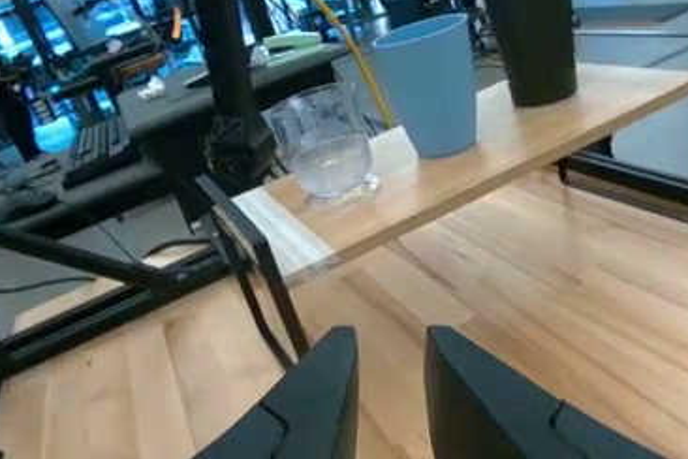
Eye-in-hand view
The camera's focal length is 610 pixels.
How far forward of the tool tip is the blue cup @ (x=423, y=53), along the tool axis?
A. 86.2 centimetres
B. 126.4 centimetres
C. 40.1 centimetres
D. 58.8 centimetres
C.
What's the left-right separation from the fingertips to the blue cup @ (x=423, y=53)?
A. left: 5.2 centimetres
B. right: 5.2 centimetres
B.
